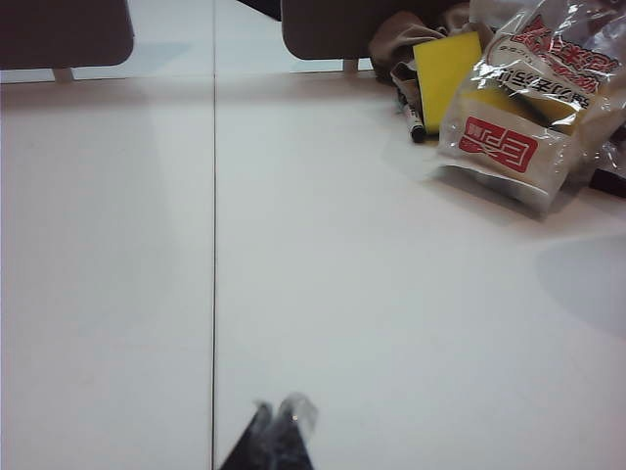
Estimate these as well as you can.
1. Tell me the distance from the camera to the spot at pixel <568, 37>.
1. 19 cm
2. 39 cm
2
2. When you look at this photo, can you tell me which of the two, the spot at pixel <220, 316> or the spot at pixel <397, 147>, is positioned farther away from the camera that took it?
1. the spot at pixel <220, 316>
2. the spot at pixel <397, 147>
2
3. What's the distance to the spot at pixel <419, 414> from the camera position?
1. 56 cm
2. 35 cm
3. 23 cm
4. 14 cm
3
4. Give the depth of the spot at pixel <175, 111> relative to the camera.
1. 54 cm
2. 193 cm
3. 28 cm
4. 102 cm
1
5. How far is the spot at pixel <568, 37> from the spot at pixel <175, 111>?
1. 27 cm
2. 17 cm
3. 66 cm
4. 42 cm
4
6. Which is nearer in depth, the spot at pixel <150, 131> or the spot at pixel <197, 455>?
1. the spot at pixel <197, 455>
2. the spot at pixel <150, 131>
1
